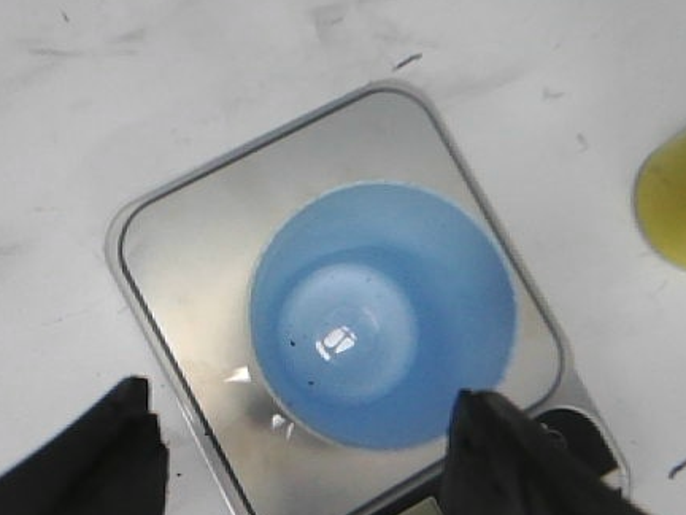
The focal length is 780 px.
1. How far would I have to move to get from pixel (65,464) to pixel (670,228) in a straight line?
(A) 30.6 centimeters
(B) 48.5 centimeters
(A)
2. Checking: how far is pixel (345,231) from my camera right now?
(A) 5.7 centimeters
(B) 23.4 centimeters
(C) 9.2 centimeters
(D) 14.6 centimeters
(B)
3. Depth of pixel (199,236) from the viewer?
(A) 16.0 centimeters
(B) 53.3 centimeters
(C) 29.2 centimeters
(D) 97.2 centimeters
(C)
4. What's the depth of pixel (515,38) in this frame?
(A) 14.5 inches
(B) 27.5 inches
(A)
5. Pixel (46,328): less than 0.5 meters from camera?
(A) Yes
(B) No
(A)
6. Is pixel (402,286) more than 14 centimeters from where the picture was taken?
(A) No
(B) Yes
(B)
